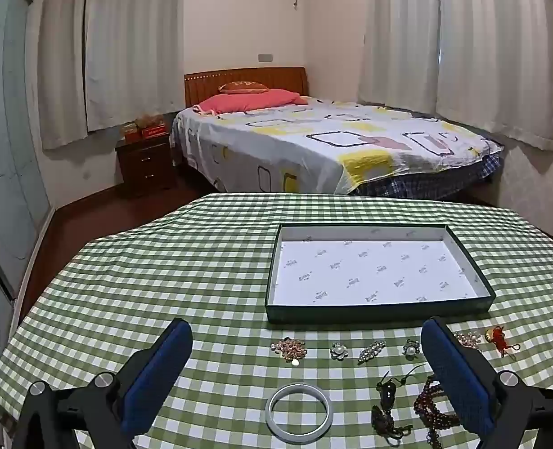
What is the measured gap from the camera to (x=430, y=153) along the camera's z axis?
3.290ft

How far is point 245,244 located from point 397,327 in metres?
0.31

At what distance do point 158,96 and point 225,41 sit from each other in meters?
0.88

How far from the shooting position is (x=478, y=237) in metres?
0.49

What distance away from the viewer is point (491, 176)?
146.5 centimetres

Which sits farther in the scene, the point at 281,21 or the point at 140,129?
the point at 281,21

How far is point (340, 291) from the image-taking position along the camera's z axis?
0.39 m

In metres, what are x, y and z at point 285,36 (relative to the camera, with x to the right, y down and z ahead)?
(0.032, -2.097, 2.573)

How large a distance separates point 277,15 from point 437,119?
2.08m

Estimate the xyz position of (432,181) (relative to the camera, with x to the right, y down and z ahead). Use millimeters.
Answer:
(638, -188, 1008)

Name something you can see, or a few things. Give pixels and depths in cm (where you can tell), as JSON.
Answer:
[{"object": "small pearl flower pin", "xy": [339, 350], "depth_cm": 29.7}, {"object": "plain white round bangle", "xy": [299, 411]}, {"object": "tabletop", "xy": [150, 277], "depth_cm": 45.0}]

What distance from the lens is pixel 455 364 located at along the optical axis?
0.07 metres

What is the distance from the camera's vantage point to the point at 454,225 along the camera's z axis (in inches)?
21.81

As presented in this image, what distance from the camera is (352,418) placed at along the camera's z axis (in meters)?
0.22

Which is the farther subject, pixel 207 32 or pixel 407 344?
pixel 207 32

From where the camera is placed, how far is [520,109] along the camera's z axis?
3.587 feet

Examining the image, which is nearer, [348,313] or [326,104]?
[348,313]

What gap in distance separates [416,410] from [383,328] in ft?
0.41
